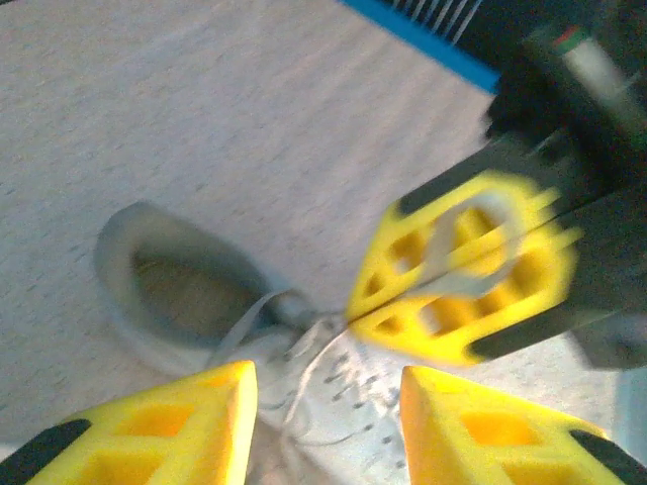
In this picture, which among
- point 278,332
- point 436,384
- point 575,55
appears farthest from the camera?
point 278,332

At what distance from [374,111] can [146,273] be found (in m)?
0.32

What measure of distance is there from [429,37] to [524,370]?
516 millimetres

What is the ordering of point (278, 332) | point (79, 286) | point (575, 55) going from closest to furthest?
point (575, 55) < point (278, 332) < point (79, 286)

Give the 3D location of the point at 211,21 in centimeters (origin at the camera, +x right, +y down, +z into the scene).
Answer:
(-13.4, -26.4, 46.8)

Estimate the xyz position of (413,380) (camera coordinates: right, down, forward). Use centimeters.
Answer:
(1.9, 2.9, 8.1)

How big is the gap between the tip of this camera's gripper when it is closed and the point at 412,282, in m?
0.04

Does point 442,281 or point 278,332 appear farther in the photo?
point 278,332

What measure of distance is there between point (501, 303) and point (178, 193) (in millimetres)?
297

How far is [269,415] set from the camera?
22.4 cm

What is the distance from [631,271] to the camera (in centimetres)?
9.2

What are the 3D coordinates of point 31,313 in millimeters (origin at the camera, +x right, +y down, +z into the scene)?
(-195, 48, 260)

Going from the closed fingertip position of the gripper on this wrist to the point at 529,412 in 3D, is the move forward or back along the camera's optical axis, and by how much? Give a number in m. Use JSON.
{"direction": "back", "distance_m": 0.025}

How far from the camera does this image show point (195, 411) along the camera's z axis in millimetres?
70

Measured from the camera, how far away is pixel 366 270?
11.5cm

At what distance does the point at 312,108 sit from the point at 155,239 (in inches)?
11.18

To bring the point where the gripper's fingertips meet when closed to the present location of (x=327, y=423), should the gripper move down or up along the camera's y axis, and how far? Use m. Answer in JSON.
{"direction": "down", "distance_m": 0.066}

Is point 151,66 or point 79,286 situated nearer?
point 79,286

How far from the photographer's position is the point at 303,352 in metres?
0.20

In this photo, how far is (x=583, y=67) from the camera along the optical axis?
102 millimetres

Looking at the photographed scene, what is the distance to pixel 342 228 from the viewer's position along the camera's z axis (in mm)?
367

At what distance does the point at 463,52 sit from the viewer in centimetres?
61.2

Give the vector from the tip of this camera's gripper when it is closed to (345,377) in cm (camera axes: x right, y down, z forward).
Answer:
(1.0, 3.8, 11.7)

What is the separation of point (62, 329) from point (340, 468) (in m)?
0.20

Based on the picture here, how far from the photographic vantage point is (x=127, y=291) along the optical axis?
200 mm

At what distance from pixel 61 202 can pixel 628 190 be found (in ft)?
1.15

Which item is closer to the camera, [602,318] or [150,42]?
[602,318]
